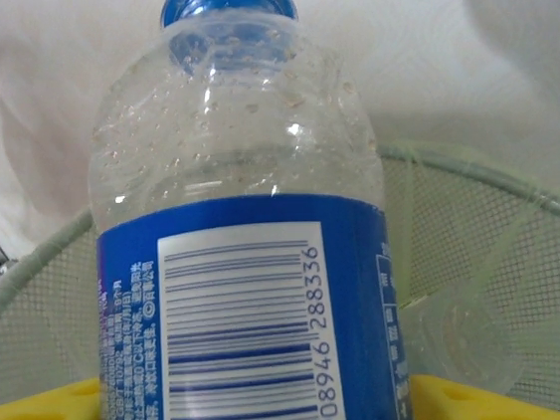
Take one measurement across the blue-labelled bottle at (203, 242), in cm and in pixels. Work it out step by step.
Real size: about 5.6 cm
Edges: (98, 248), (385, 233)
Size in the image = sqrt((385 - 98)^2 + (248 - 233)^2) = 287 px
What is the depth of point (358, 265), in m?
0.069
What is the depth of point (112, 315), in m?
0.069
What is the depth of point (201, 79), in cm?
8.0
